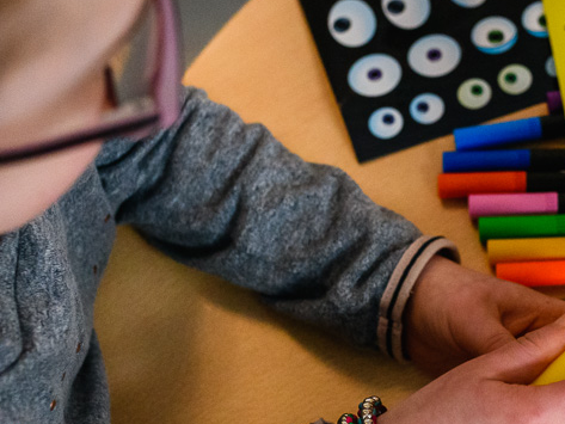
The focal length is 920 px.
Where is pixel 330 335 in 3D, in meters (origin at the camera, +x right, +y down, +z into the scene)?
(0.03, 0.08, 0.59)

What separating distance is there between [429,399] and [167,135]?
0.87 ft

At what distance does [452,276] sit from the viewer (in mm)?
560

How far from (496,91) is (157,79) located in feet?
1.10

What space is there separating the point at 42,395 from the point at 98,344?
0.12 m

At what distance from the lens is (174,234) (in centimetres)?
64

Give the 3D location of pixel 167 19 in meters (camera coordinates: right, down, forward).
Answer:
(-0.05, -0.08, 0.40)

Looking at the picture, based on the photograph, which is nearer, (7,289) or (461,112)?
(7,289)

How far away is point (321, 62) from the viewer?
0.71 meters

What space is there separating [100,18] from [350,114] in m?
0.34

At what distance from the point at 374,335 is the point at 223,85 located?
0.25 m

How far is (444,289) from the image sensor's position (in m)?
0.55

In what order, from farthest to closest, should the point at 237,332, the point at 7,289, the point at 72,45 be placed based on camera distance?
the point at 237,332, the point at 7,289, the point at 72,45

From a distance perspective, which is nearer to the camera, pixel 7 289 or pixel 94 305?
pixel 7 289

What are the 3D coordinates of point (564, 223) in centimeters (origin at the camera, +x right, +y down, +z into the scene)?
(18, 1, 58)

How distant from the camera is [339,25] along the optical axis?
72cm

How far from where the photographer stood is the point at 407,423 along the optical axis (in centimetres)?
48

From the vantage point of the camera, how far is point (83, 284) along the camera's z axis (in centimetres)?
60

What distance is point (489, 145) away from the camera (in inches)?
25.0

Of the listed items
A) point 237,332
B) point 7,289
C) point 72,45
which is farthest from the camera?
point 237,332

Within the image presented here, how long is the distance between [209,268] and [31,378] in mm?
157

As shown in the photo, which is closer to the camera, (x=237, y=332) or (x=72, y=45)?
(x=72, y=45)

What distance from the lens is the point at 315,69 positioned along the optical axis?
708mm
